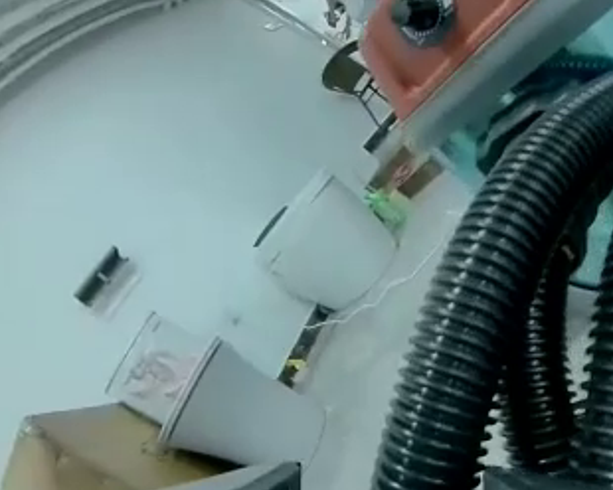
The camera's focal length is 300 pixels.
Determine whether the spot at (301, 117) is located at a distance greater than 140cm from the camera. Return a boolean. true
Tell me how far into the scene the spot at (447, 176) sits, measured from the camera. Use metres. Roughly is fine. approximately 1.27m
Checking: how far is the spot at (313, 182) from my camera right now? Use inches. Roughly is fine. approximately 49in
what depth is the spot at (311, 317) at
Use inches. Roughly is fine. approximately 63in
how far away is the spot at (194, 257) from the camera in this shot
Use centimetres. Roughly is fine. approximately 156cm
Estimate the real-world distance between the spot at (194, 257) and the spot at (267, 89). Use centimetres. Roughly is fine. approximately 147cm
